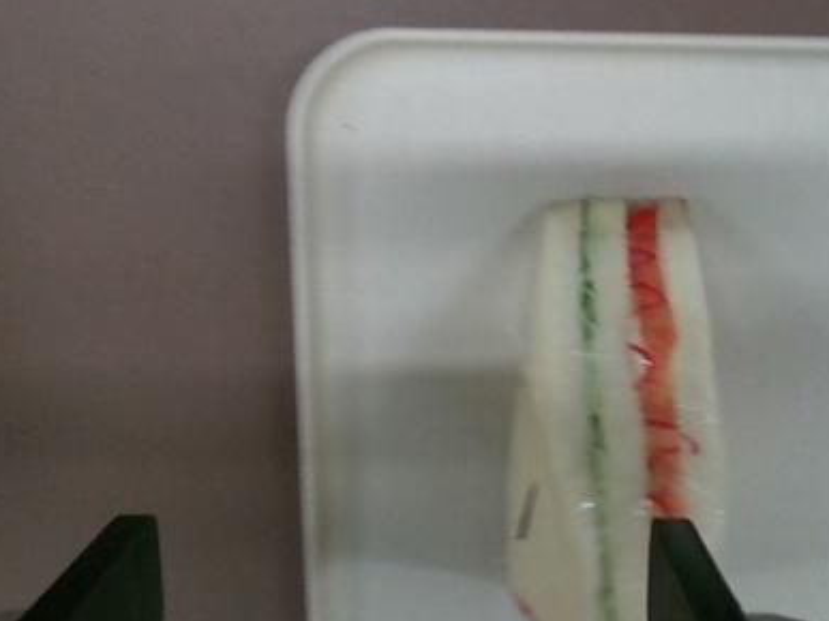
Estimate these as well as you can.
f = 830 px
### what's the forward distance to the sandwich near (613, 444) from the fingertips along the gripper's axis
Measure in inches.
3.0 in.

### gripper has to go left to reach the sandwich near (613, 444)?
No.

